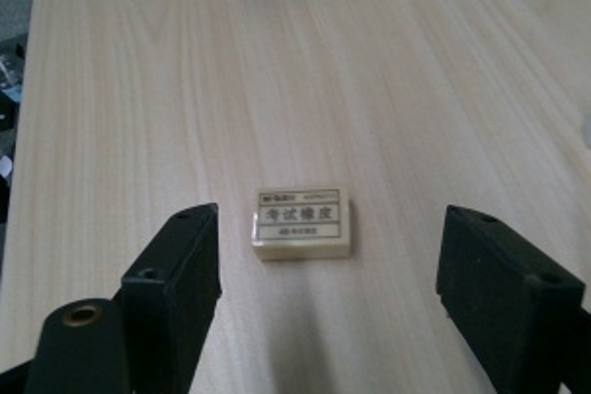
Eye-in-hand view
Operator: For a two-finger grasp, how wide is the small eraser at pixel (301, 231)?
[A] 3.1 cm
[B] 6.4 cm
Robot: [A] 3.1 cm
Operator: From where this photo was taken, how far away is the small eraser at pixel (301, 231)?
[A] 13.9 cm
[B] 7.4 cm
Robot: [A] 13.9 cm
